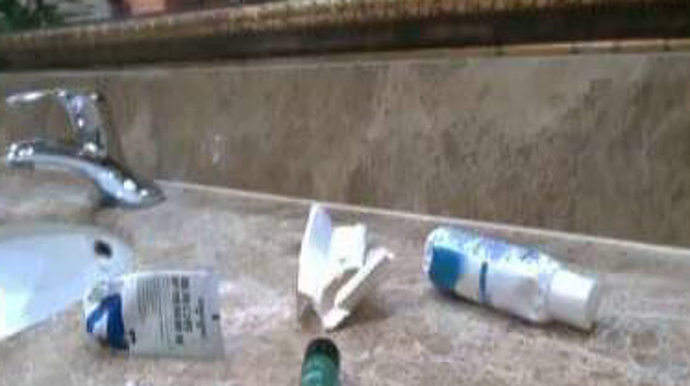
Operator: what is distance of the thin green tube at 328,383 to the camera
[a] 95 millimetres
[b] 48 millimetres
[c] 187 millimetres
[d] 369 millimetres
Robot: d
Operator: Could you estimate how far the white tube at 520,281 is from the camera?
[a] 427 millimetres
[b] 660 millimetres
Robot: a
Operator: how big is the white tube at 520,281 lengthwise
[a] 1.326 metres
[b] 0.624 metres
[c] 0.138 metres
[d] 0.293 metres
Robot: c
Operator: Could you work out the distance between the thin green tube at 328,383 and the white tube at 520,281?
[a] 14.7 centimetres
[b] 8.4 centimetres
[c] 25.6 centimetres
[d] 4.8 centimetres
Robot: a
